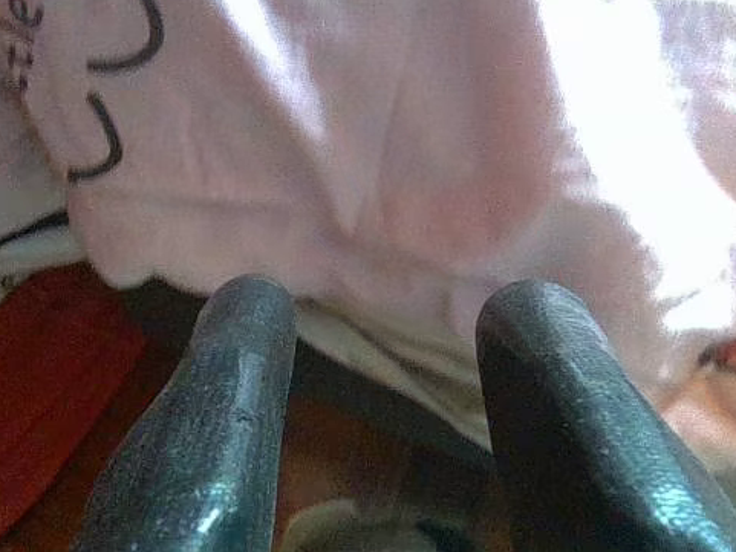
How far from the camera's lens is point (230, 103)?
7.38 inches

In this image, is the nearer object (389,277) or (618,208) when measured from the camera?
(618,208)

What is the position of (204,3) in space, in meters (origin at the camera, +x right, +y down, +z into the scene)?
(-0.048, -0.079, 0.178)

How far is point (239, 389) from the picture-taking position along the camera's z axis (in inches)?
2.61

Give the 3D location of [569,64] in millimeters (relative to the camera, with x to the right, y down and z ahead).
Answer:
(53, -56, 167)

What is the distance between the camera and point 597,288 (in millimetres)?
180

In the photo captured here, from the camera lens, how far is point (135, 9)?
18.3 cm

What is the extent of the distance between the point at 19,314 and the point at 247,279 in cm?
37.8

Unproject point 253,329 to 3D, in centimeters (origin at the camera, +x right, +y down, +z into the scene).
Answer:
(-1.6, 0.7, 8.1)

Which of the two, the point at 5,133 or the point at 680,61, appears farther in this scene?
the point at 5,133

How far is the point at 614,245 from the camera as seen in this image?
174mm

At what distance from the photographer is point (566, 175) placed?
16.8 centimetres

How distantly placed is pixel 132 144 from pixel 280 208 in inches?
2.09

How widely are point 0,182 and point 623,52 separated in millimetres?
249

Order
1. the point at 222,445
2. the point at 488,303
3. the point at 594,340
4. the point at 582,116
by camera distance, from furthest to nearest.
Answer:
the point at 582,116
the point at 488,303
the point at 594,340
the point at 222,445

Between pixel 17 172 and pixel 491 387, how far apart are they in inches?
9.71

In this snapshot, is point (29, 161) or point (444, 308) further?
point (29, 161)

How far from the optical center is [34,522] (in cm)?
49.7

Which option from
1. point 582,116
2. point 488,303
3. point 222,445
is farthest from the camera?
point 582,116

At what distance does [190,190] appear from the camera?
0.671ft

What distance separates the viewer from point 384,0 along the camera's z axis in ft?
0.578

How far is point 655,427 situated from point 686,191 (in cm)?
13.8
